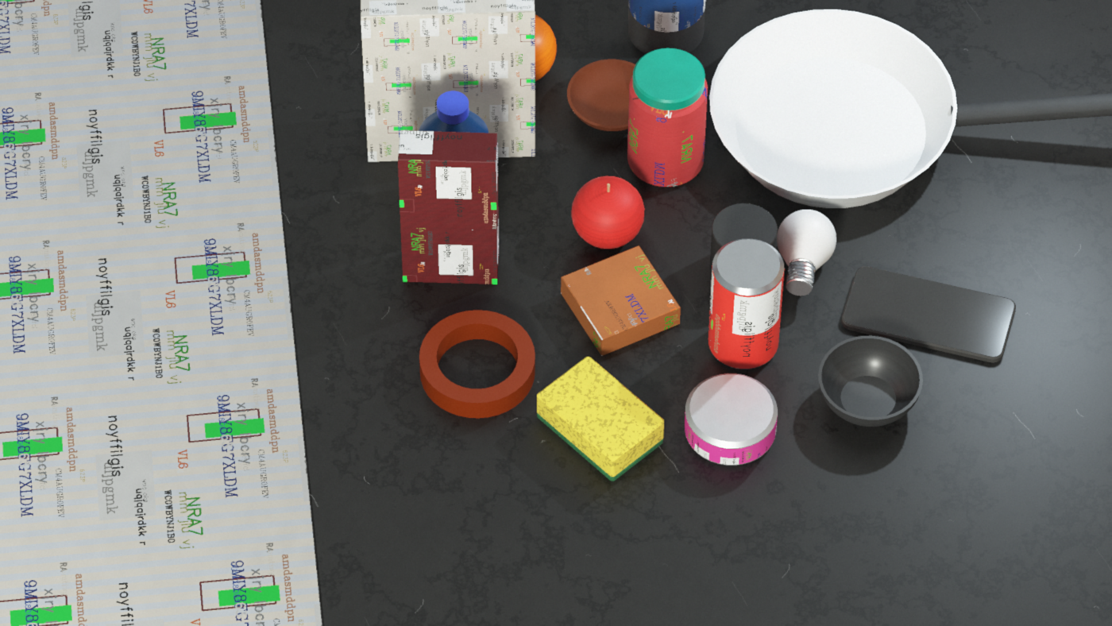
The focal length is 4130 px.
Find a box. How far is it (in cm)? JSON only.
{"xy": [449, 206], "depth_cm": 384.0}
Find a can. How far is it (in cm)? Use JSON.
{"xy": [731, 419], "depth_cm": 379.4}
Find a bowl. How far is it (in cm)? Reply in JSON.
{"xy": [870, 380], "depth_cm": 385.9}
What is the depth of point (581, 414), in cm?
379.7
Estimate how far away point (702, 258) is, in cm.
395.2
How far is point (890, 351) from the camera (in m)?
3.853
